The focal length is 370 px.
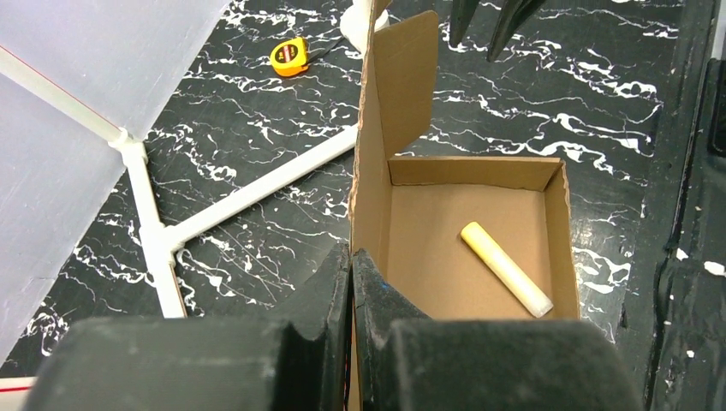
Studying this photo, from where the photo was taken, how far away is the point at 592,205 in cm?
41.4

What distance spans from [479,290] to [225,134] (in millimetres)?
431

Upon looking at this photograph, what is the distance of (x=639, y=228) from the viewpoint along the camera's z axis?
1.306ft

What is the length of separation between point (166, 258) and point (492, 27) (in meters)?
0.559

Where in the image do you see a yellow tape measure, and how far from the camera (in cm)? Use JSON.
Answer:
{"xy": [289, 56], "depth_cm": 57.6}

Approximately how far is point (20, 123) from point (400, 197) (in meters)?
0.489

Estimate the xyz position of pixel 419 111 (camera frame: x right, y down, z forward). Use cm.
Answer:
(6.1, -9.3, 35.4)

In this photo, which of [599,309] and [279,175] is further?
[279,175]

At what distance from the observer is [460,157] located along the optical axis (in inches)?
15.99

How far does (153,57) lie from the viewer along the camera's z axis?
1.958 ft

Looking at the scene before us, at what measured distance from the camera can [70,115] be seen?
488 millimetres

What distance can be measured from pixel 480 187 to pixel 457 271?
103 mm

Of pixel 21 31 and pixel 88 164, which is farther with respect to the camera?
pixel 88 164

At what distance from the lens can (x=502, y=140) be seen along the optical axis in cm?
46.7

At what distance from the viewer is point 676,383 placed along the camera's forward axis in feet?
1.127

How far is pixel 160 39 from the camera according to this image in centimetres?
59.8

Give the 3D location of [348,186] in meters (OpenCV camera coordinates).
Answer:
(-0.011, -0.030, 0.494)

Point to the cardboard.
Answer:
(377, 154)

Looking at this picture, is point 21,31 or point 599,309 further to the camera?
point 21,31
